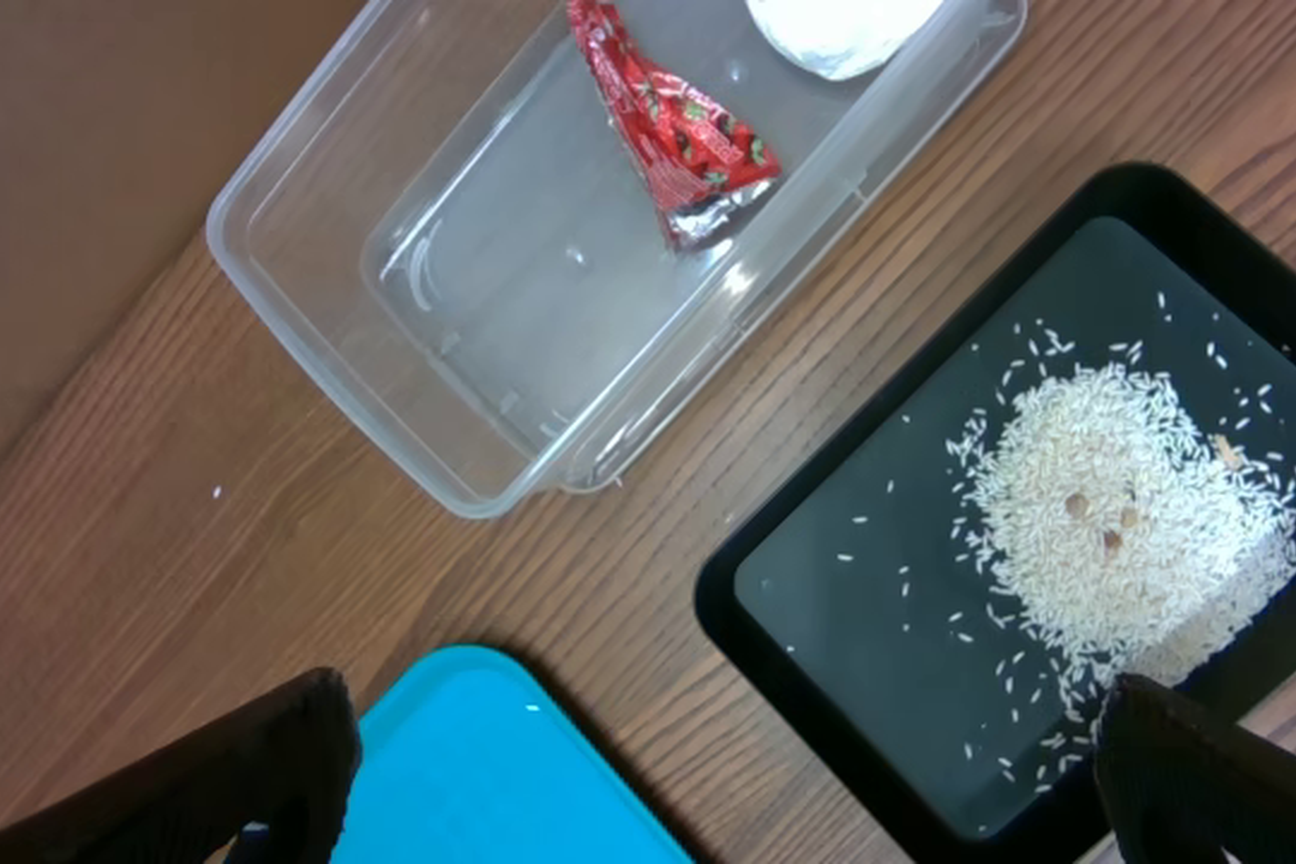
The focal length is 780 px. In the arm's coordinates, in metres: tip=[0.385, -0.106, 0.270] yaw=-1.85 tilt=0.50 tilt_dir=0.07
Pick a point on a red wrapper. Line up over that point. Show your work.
Red wrapper: pixel (706, 159)
Where the gripper would land: (831, 526)
Error right in the image: about -0.057 m
Error up in the image: about 0.171 m
Image right, in the arm's axes = (cos(yaw), sin(yaw)) = (cos(-1.85), sin(-1.85)) = (-0.276, -0.961)
Image up, in the arm's axes = (-sin(yaw), cos(yaw)) = (0.961, -0.276)
Move = error right * image right + error up * image up = -0.057 * (-0.276, -0.961) + 0.171 * (0.961, -0.276) = (0.180, 0.008) m
Target = tip + move = (0.385, -0.106) + (0.180, 0.008) = (0.565, -0.098) m
Length of the move = sqrt(0.180^2 + 0.008^2) = 0.180 m
Lined up before moving (within 0.02 m)? 0.180 >= 0.02, so no
